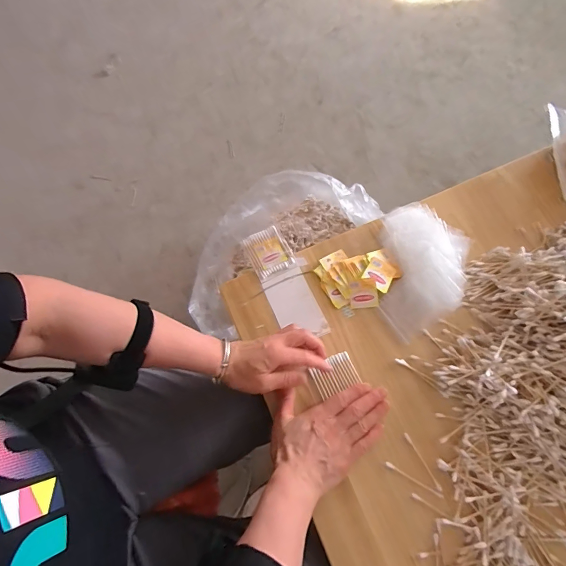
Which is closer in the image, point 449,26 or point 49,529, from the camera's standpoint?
point 49,529

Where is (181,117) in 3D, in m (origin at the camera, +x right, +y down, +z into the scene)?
(-0.385, -0.628, 1.321)

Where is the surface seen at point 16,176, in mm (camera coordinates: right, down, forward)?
(-970, -388, 1262)

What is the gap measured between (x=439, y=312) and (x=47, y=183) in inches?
52.14

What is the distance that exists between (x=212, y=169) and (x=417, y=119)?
721 millimetres

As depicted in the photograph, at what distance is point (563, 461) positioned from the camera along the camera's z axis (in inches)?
17.39

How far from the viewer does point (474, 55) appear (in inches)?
53.23

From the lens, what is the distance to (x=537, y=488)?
1.452ft

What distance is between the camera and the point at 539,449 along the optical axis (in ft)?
1.464

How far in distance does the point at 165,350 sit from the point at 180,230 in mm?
777

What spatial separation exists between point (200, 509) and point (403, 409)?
0.290m

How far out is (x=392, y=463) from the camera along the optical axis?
455 mm

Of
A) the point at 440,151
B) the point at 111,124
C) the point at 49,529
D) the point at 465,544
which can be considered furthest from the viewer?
the point at 111,124

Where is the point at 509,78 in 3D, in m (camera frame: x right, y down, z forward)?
(0.824, -0.749, 1.307)

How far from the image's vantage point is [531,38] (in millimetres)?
1365

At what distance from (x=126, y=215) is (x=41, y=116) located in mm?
634

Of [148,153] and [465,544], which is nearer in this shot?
[465,544]

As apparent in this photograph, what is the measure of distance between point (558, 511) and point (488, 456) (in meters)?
0.086

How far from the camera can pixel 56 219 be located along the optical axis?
1158mm

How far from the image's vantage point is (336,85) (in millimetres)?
1316

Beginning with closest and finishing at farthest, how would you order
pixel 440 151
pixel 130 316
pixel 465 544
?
pixel 130 316 < pixel 465 544 < pixel 440 151

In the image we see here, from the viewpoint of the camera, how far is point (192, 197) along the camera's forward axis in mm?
1122
